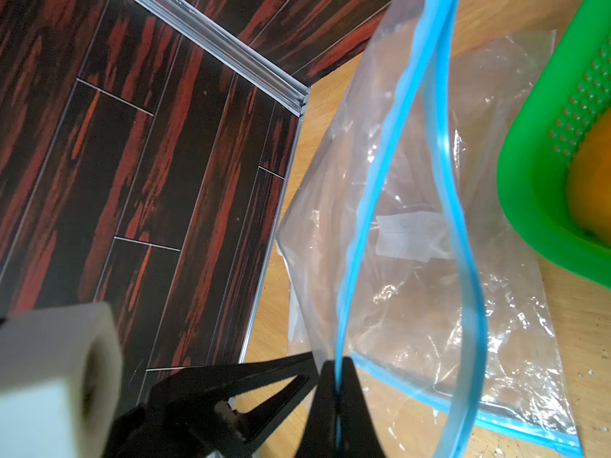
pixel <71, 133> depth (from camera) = 18.6 inches
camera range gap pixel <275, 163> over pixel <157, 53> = 6.0 inches
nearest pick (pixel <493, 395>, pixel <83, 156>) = Pixel <493, 395>
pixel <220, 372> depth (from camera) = 5.7 inches
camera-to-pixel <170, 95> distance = 21.5 inches
